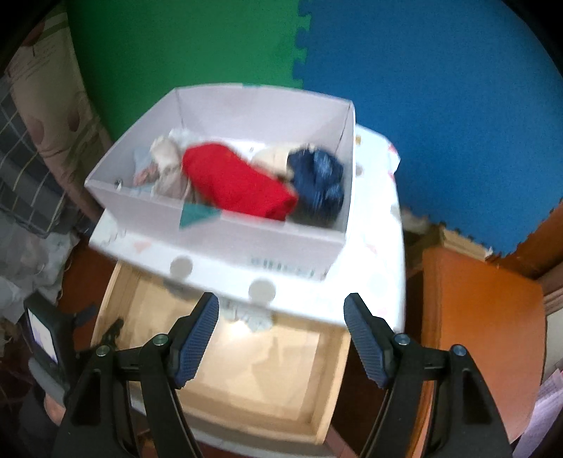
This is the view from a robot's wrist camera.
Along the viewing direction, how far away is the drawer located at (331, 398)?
22.5 centimetres

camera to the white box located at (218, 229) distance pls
17.2 centimetres

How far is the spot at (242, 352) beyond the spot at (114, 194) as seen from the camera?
14.5 centimetres

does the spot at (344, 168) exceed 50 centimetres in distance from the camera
no

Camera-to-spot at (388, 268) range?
24.4 centimetres

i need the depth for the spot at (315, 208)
18.3 centimetres

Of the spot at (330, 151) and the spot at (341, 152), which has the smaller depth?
the spot at (341, 152)

